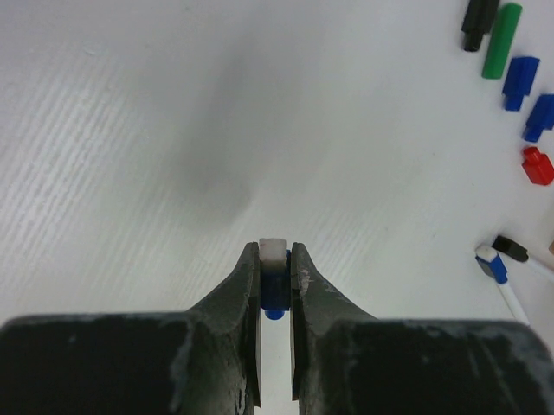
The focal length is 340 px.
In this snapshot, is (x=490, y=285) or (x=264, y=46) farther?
(x=490, y=285)

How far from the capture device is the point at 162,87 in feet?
0.510

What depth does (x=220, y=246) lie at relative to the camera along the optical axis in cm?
18.7

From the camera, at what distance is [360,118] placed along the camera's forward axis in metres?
0.194

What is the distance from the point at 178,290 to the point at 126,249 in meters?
0.036

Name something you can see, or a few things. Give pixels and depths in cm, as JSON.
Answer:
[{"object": "black cap", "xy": [478, 13], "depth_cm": 19.4}, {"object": "green cap", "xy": [502, 41], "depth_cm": 20.5}, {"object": "blue cap", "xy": [274, 300], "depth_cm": 12.7}, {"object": "red cap", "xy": [537, 165], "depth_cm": 24.3}]

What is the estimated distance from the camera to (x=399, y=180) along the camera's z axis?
21.6 cm

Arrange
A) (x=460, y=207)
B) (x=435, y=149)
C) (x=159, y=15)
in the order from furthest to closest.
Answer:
(x=460, y=207) > (x=435, y=149) > (x=159, y=15)

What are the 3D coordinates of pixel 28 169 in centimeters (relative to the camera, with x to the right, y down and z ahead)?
(-11.1, -1.6, 14.6)

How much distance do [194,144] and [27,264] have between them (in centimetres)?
9.6

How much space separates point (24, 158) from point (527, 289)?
0.374m

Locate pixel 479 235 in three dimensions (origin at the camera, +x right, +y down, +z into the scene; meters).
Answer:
(0.151, 0.022, 0.256)

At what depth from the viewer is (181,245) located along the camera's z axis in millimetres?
179

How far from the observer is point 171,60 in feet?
0.504

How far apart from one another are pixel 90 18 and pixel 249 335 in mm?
147

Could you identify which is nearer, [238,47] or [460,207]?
[238,47]

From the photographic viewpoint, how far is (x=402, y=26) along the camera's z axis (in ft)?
0.615

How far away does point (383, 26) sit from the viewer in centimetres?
18.4
